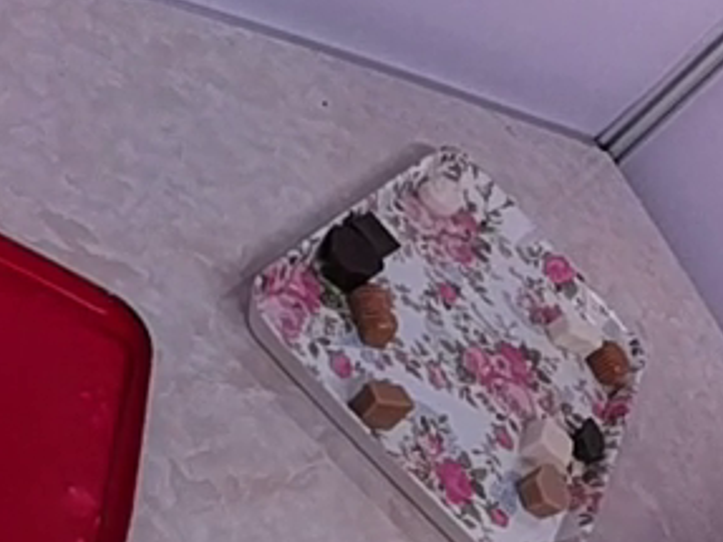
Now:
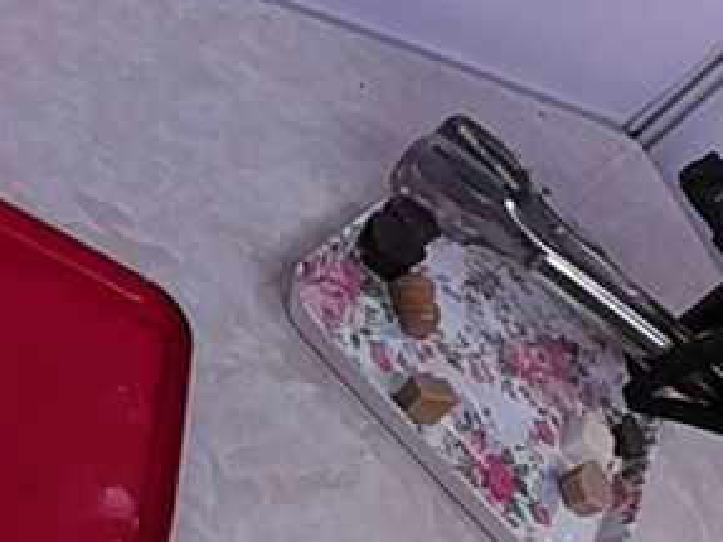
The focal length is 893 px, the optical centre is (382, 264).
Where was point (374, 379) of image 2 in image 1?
[330, 386]
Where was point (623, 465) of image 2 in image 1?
[583, 468]
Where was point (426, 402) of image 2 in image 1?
[381, 407]
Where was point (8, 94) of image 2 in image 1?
out of view
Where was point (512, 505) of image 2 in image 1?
[469, 507]
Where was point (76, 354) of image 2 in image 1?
[42, 363]
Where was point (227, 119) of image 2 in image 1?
[191, 139]
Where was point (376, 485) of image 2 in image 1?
[332, 487]
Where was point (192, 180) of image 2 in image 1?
[156, 197]
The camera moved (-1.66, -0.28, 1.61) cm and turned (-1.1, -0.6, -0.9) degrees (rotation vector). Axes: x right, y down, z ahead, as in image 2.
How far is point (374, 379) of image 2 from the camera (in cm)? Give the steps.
Match in image 1: (330, 386)
Lens distortion: small
With the camera's turn undone = (330, 386) rotated by (1.1, 0.6, 0.9) degrees = (338, 368)
Shift in x = 338 - 374 = -36 px
Pixels from centre = 338 - 382 = -44 px
Depth = (focal length * move right - pixels from centre * move ahead) / shift = (893 * (-1.66) - (-44) * 1.61) / (-36) = (-1482.38 - (-70.84)) / (-36) = -1411.54 / (-36) = 39.2 cm
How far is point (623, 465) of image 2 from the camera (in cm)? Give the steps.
Match in image 1: (583, 468)
Lens distortion: too large to triangulate
Depth by eye ≈ 48.9 cm
